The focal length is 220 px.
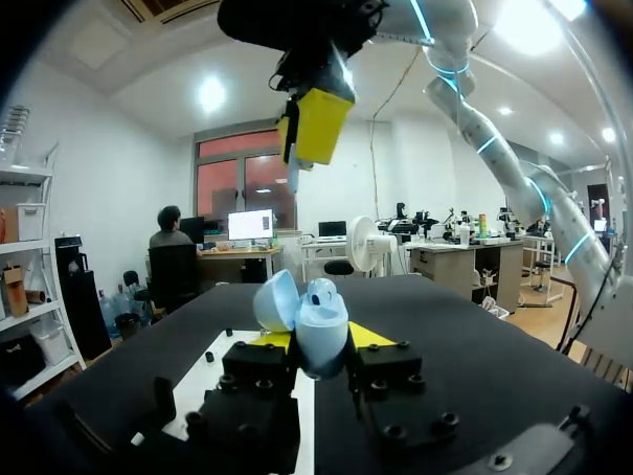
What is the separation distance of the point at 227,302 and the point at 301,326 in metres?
0.487

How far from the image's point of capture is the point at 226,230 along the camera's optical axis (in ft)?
9.434

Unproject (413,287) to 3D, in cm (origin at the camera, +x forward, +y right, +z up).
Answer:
(54.1, 26.1, -13.3)

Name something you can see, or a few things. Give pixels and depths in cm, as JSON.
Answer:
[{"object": "case", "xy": [310, 318], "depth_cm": 8.6}]

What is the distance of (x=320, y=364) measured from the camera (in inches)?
3.29

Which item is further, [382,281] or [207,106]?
[207,106]

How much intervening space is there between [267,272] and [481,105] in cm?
340.8

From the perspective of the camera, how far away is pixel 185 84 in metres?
1.593

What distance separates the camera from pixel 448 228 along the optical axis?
2.224m

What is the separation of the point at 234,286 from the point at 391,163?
266.1 centimetres

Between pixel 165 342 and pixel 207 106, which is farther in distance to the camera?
pixel 207 106

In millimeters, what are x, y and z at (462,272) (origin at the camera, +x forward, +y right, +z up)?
(1319, 1053, -249)

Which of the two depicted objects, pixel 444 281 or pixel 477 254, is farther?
pixel 477 254

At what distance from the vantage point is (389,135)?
2.710 m

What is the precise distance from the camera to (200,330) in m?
0.339

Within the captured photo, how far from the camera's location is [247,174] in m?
2.984

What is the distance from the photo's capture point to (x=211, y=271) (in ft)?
8.556

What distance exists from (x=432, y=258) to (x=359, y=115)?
2270mm
